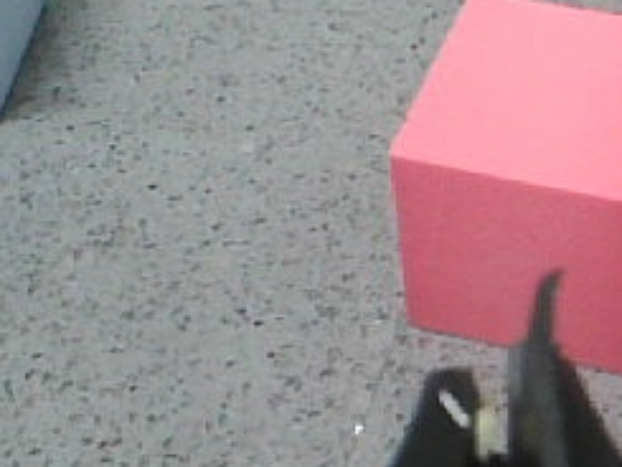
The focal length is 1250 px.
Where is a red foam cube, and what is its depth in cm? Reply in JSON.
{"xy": [547, 151], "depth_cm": 26.6}
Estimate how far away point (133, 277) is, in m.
0.322
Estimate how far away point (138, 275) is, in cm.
32.3
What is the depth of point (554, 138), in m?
0.269
